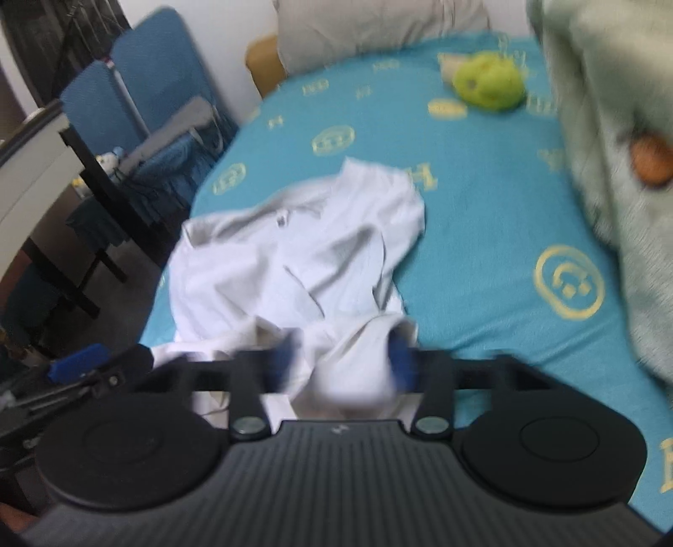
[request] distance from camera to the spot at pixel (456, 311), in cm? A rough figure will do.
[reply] ~23 cm
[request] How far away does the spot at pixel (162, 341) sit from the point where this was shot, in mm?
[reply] ~317 mm
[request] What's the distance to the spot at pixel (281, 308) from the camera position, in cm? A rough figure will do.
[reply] ~26 cm
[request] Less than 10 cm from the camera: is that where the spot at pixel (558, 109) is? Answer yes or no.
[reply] No
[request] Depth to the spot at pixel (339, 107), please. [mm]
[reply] ~600 mm
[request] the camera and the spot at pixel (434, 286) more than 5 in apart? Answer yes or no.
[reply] Yes
